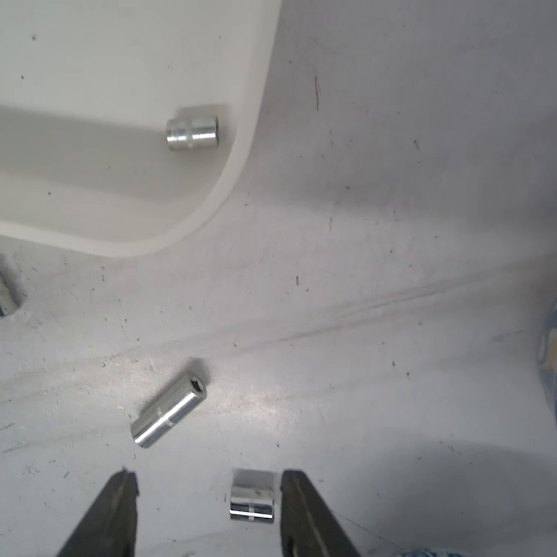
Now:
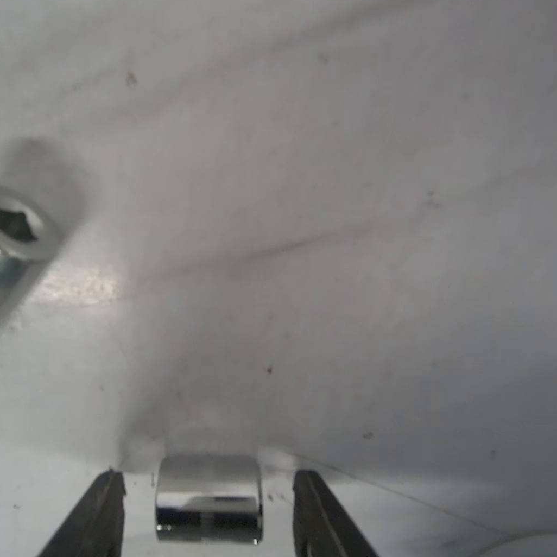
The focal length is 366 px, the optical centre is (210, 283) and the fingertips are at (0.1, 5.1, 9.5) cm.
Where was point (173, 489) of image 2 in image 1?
[239, 496]
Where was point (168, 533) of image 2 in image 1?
[235, 516]
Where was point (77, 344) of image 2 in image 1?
[203, 427]
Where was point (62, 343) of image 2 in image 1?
[197, 427]
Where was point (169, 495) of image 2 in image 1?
[237, 498]
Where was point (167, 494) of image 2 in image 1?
[236, 497]
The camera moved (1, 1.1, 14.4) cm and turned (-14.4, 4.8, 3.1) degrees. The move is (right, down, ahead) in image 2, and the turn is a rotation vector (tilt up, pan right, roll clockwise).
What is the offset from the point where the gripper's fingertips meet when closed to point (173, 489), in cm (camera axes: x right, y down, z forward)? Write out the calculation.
In image 1: (239, 496)
Lens distortion: small, but non-square pixels can throw off triangulation
Estimated depth ~ 9.1 cm
Right of the camera ~ -0.9 cm
Down from the camera ~ 4.8 cm
Offset = (right, down, depth) - fingertips = (-0.9, 4.8, 9.1) - (0.1, 5.1, 9.5) = (-1.0, -0.3, -0.4) cm
Would the fingertips close on that exact spot? yes
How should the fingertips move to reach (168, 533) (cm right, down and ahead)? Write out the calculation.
In image 1: (235, 516)
Lens distortion: small, but non-square pixels can throw off triangulation
Estimated depth ~ 9.0 cm
Right of the camera ~ -1.0 cm
Down from the camera ~ 5.7 cm
Offset = (right, down, depth) - fingertips = (-1.0, 5.7, 9.0) - (0.1, 5.1, 9.5) = (-1.1, 0.6, -0.5) cm
Would the fingertips close on that exact spot? yes
